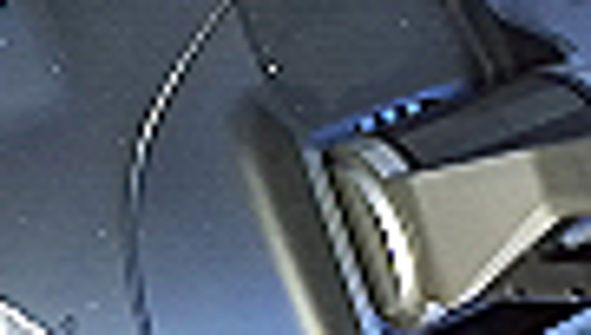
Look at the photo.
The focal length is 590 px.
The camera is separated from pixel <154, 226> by 0.381 metres.
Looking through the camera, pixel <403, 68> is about 0.482 metres away.
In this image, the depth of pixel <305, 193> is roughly 0.382 metres.
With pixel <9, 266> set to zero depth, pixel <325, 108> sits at 0.103 metres.
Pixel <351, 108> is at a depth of 0.461 metres.
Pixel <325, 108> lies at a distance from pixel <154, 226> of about 0.160 metres.
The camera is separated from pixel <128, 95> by 0.394 metres.
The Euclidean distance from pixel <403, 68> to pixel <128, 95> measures 0.217 metres.
